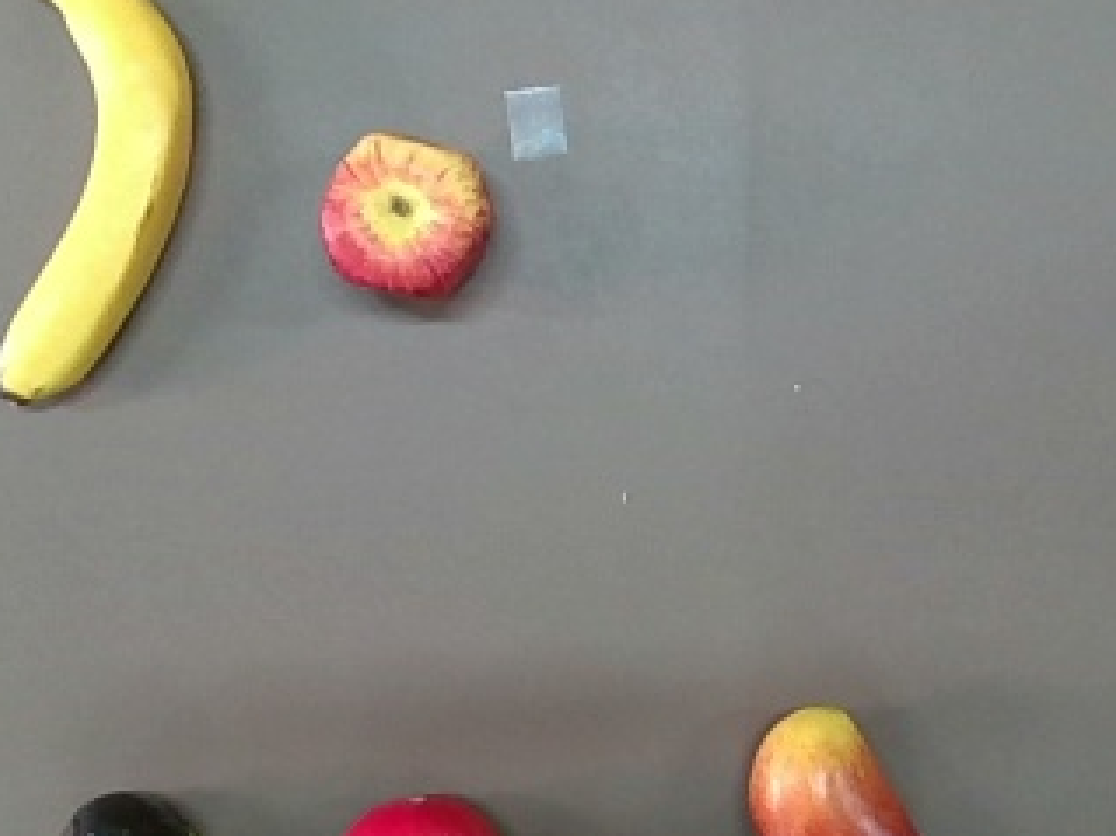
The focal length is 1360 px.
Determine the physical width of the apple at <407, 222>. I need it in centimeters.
6.9 centimeters
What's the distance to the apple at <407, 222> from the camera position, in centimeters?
54.1 centimeters
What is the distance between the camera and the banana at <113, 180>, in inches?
22.2 inches
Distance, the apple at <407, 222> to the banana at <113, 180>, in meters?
0.130 meters
